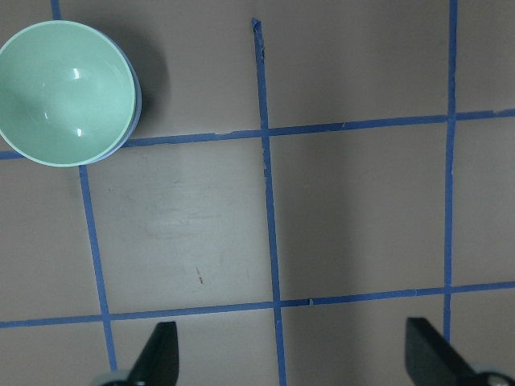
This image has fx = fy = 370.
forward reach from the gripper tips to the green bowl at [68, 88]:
30.6 centimeters.
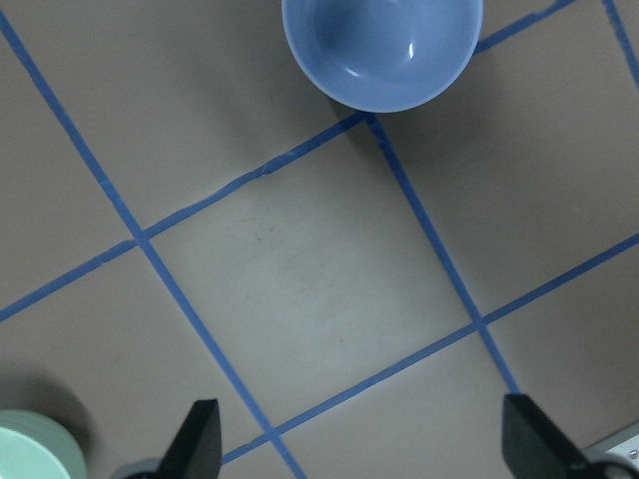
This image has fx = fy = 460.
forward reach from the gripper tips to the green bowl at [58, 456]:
21.8 centimeters.
